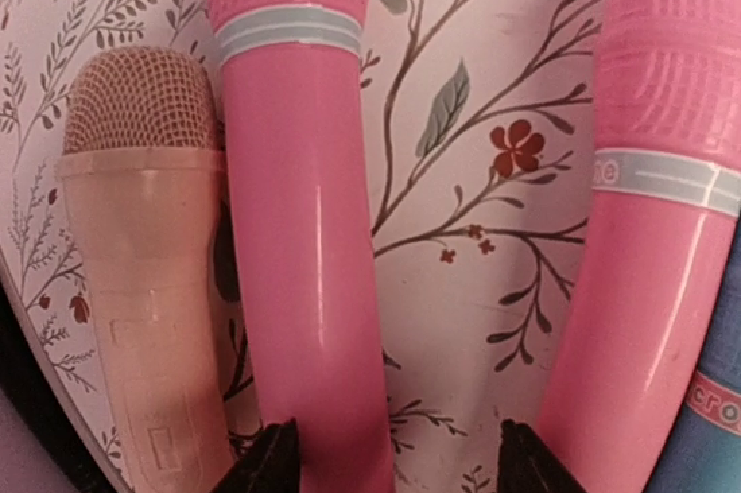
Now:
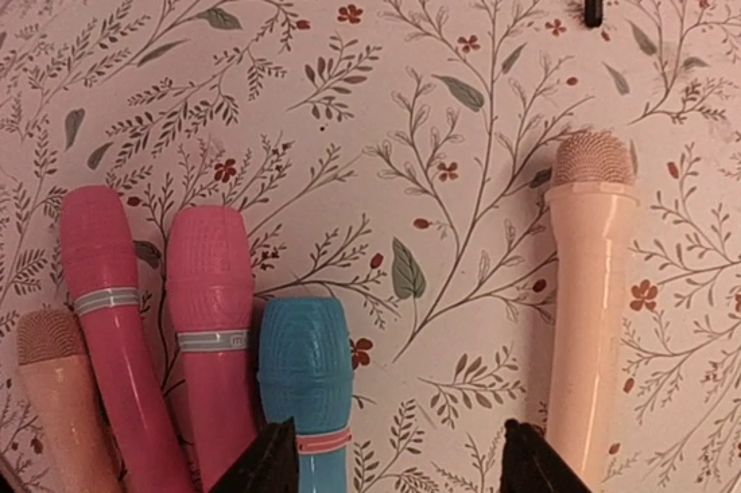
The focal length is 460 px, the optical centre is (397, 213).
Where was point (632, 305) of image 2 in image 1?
out of view
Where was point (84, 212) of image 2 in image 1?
out of view
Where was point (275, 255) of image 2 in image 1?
hidden
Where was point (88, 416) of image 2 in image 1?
[192, 283]
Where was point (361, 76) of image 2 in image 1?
out of view
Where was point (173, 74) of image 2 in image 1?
out of view
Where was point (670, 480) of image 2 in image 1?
out of view
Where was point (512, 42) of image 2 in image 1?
out of view
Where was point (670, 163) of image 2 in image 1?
out of view
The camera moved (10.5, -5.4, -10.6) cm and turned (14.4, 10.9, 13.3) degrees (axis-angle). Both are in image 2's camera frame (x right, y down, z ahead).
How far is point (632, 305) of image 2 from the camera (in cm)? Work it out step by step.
In image 1: out of view, so can't triangulate
Estimated depth ≈ 23.1 cm
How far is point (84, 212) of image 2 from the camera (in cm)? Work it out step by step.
In image 1: out of view, so can't triangulate
Estimated depth ≈ 20.9 cm
